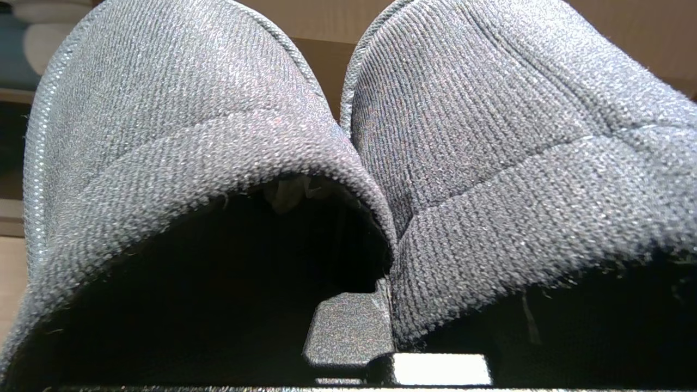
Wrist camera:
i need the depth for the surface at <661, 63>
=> 65.6 centimetres
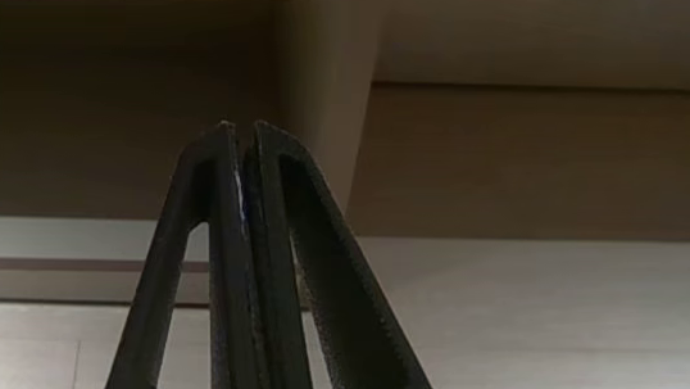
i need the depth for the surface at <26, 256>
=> 92.1 centimetres
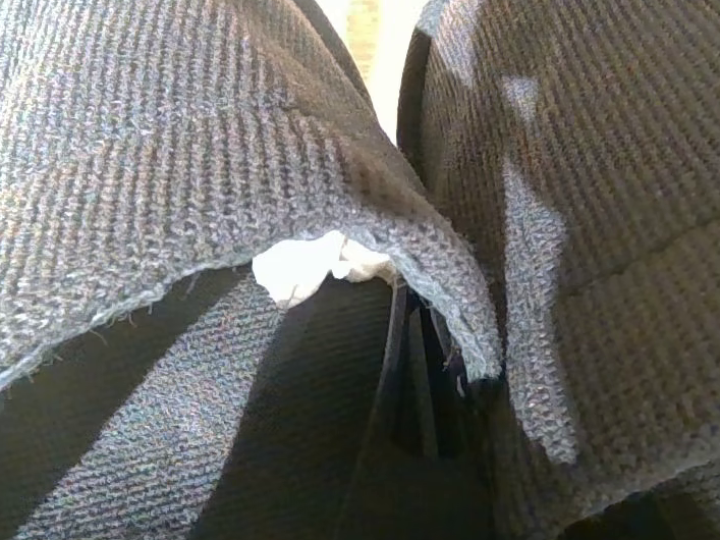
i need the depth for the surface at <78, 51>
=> 9.3 centimetres
